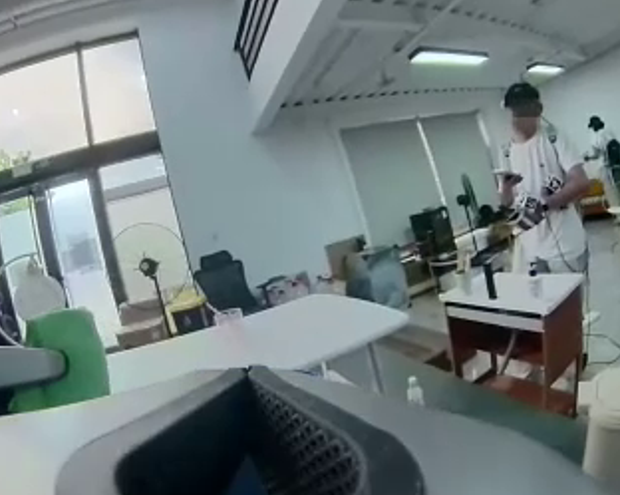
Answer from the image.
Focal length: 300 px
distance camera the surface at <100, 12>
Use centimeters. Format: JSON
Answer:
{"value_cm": 269.7}
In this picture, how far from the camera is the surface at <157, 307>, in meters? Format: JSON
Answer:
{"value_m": 2.912}
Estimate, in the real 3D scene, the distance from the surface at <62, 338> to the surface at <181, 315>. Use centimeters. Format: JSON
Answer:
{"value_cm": 303.4}
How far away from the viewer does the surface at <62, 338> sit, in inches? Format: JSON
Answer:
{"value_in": 7.3}
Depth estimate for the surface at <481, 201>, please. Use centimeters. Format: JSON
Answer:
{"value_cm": 484.5}
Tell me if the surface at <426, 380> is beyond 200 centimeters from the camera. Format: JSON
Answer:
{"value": false}
